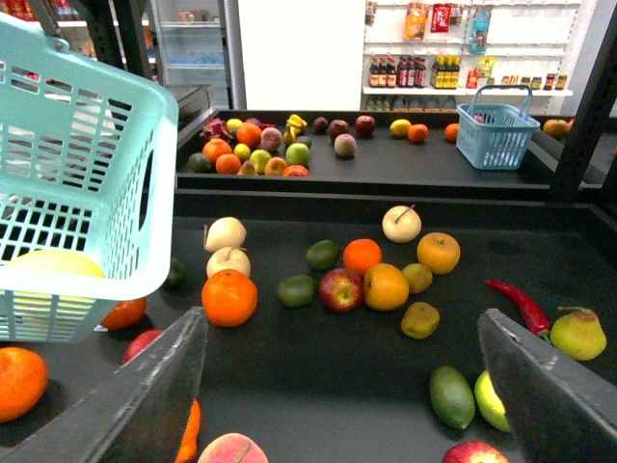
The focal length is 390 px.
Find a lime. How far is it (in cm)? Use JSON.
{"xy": [450, 393], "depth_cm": 51.9}
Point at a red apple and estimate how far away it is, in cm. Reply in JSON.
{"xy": [341, 288], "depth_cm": 68.9}
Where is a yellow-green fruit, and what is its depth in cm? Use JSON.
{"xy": [576, 333], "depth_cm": 60.3}
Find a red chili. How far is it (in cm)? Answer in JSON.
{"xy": [538, 325], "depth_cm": 66.3}
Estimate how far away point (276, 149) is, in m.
1.61
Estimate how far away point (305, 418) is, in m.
0.54
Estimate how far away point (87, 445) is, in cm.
5.9
